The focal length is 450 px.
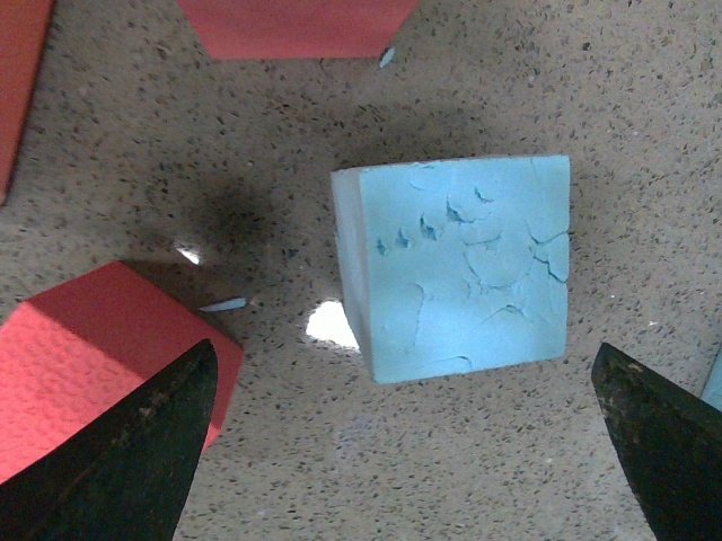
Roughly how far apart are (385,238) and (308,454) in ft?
0.380

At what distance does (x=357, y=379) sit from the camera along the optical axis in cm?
18.6

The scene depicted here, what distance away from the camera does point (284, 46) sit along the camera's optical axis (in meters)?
0.144

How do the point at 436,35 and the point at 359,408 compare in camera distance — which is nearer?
the point at 436,35

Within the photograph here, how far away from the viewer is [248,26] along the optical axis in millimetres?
123

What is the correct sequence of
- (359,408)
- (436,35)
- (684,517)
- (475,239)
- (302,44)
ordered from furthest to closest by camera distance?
(359,408) → (436,35) → (302,44) → (475,239) → (684,517)

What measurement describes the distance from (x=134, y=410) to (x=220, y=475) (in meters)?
0.126

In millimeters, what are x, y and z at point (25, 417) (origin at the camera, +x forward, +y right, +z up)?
(111, -83, -35)

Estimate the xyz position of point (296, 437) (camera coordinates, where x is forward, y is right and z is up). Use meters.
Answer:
(0.187, -0.027, -0.067)

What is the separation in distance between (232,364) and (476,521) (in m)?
0.140

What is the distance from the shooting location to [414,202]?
11.5 cm

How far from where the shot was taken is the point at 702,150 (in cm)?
19.3

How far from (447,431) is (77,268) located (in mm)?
161

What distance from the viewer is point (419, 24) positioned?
16.3 cm

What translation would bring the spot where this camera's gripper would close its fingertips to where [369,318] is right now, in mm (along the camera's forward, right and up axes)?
(18, -8, 8)

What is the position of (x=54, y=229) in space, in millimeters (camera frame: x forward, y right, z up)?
(156, -107, 17)

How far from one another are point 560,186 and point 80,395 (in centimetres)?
13.6

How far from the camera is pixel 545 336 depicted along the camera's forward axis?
129 mm

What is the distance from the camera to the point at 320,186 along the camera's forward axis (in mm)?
169

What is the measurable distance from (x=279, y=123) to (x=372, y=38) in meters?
0.044

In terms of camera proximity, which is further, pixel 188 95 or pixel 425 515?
pixel 425 515

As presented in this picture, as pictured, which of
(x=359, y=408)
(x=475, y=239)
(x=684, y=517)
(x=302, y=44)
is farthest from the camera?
(x=359, y=408)

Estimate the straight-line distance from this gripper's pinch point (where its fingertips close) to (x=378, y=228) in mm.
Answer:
34

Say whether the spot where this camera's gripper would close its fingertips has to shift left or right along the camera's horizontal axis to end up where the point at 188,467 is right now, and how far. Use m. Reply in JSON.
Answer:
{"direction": "left", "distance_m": 0.044}

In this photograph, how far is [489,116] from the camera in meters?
0.173

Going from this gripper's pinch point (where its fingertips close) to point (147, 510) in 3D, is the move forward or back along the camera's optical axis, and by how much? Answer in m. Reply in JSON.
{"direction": "back", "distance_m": 0.028}

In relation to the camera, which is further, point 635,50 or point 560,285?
point 635,50
